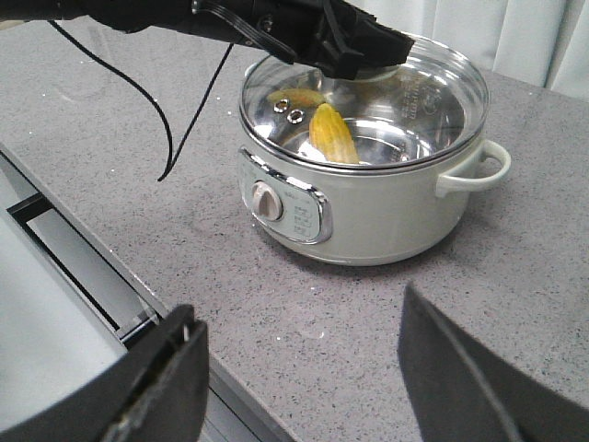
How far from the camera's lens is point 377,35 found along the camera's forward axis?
0.383 metres

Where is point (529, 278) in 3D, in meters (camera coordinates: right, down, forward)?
(0.231, 0.066, 0.444)

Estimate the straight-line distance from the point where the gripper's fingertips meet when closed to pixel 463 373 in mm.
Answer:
46

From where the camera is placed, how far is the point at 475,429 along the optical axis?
0.072 m

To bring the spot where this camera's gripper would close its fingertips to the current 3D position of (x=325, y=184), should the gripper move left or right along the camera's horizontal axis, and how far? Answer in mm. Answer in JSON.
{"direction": "right", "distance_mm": 25}

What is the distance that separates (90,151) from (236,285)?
12.82 inches

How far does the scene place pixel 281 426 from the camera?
13.98 inches

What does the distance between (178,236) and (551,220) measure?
412mm

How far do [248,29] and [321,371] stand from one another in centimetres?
27.8

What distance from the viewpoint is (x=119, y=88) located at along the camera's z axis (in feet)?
2.484

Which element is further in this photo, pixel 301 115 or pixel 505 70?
pixel 505 70

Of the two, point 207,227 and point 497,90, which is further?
point 497,90

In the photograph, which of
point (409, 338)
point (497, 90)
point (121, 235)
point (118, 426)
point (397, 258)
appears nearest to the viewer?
point (118, 426)

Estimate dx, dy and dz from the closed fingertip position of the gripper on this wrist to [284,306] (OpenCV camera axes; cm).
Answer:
(-1.0, 6.0, 31.6)

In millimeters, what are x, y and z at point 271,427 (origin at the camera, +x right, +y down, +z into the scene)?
(-16, 175, 367)

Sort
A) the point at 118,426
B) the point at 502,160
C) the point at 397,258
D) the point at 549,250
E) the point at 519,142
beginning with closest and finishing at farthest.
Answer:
the point at 118,426 < the point at 502,160 < the point at 397,258 < the point at 549,250 < the point at 519,142

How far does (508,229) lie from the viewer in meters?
0.492

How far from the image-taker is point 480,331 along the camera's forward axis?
1.328 feet

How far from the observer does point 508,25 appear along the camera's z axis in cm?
68.2

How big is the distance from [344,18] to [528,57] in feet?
1.521

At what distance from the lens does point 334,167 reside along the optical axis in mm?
365

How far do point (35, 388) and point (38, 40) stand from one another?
866mm

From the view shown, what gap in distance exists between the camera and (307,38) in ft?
1.197

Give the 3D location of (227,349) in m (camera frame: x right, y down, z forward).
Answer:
(-0.057, 0.123, 0.403)

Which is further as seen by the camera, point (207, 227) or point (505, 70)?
point (505, 70)

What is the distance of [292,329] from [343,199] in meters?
0.131

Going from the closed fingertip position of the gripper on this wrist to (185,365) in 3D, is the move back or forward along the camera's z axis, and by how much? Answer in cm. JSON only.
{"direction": "back", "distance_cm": 1.9}
